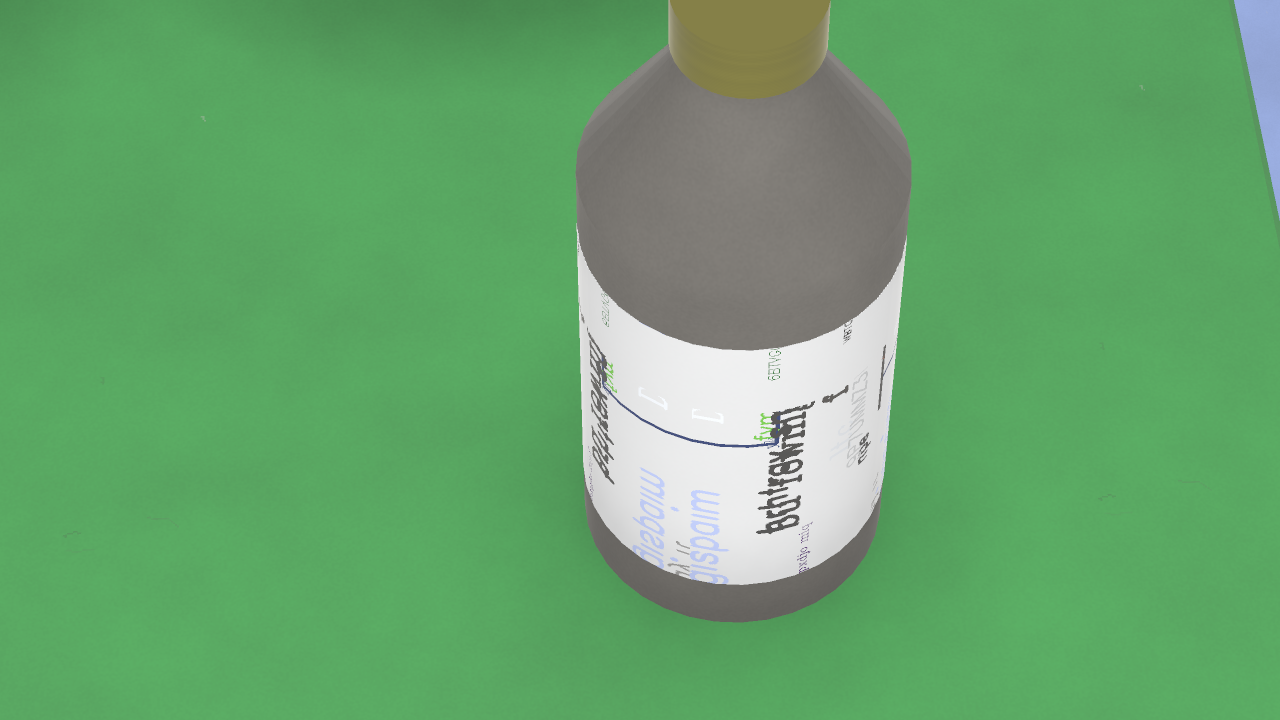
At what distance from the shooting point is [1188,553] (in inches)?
28.59

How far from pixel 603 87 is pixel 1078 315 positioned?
13.3 centimetres

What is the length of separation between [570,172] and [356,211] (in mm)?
53

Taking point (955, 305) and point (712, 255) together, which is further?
point (955, 305)

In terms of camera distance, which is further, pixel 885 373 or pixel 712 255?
pixel 885 373

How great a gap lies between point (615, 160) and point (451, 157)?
17.0 centimetres

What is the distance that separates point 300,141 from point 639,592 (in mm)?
156

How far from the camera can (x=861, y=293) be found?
639mm

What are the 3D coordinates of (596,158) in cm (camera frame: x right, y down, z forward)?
(-0.8, -3.9, 63.8)

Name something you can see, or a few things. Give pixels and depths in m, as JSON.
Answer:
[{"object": "bottle", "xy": [739, 311], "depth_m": 0.629}]

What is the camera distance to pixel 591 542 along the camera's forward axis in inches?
28.68

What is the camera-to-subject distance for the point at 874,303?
2.120 feet

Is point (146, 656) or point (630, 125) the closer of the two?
point (630, 125)

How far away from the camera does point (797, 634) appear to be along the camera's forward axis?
71.4cm

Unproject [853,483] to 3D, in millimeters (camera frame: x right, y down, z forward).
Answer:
(45, 26, 692)

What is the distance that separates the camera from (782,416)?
0.66m

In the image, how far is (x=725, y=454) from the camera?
0.67 metres

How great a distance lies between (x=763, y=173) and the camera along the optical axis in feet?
2.02
